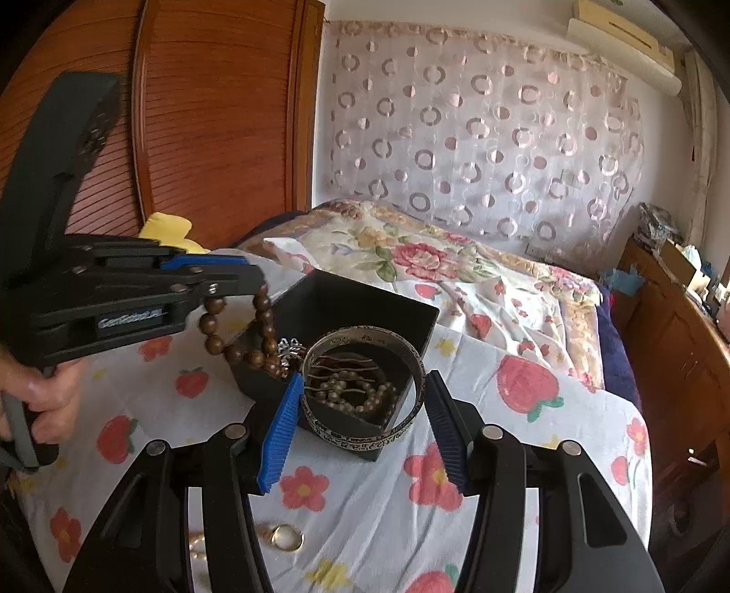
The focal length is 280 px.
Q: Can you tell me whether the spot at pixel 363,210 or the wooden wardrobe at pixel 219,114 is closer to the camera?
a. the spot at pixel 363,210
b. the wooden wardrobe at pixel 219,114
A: b.
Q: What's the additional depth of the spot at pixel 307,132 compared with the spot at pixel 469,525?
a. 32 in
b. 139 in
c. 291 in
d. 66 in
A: d.
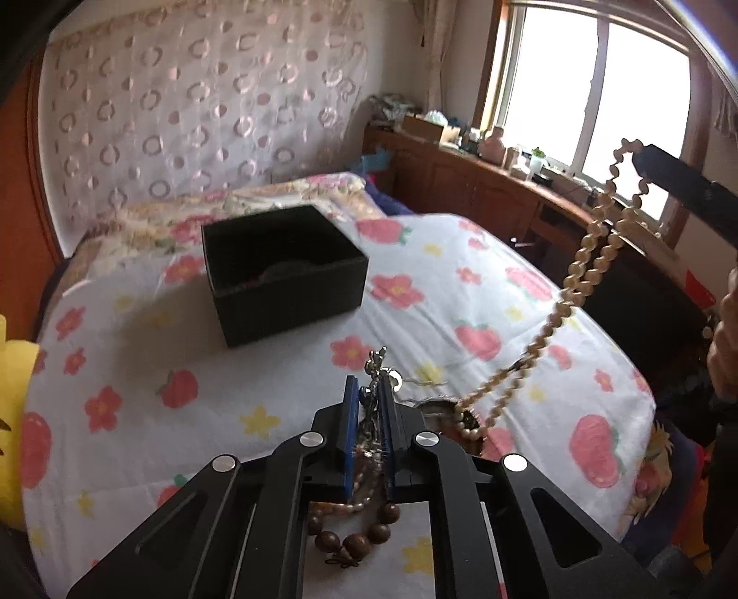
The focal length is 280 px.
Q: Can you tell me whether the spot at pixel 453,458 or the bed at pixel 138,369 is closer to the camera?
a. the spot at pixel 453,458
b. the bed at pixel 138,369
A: a.
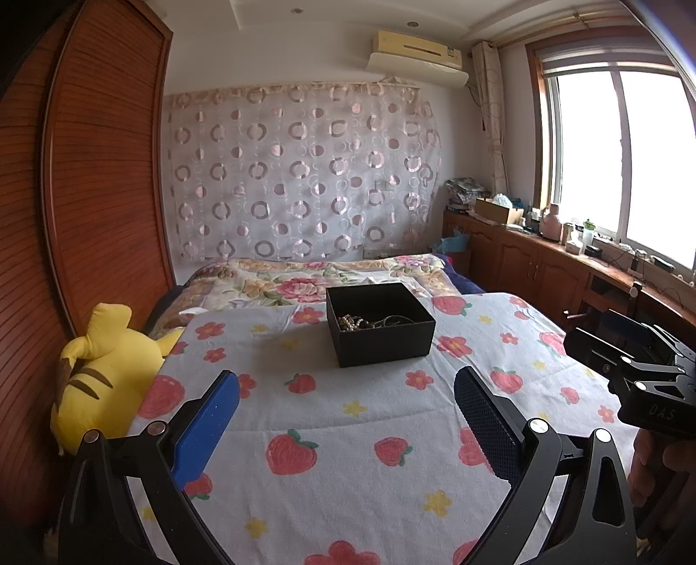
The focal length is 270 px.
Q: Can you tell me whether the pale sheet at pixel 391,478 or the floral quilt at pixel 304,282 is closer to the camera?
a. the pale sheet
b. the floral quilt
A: a.
